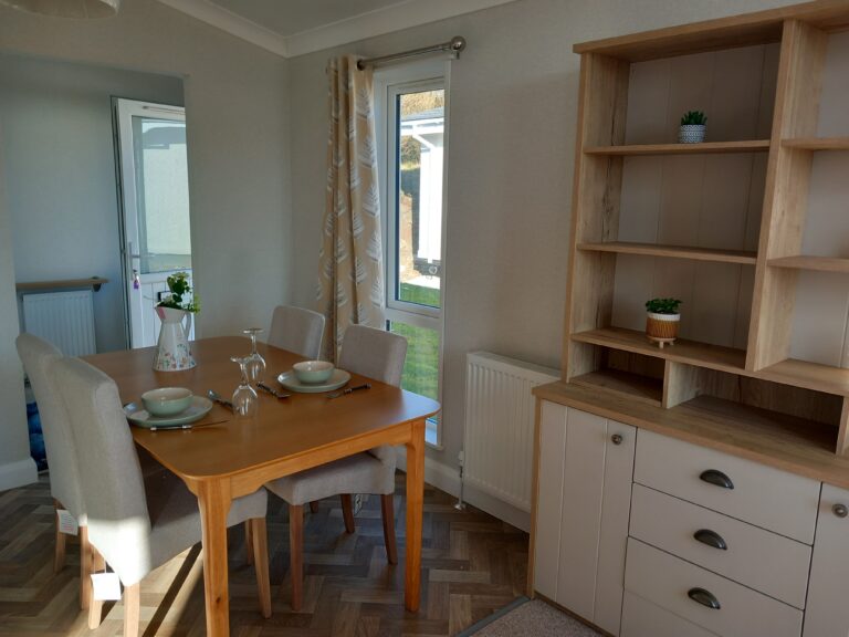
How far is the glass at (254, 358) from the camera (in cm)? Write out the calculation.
Opposite edges: (251, 328), (259, 381)
True span ≈ 20.2 cm
Span in pixels = √((259 − 251)² + (381 − 328)²) = 54 px
Focal length ≈ 660 px
Depth = focal length × true span ÷ span in pixels = 660 × 20.2 ÷ 54 = 246.9 cm
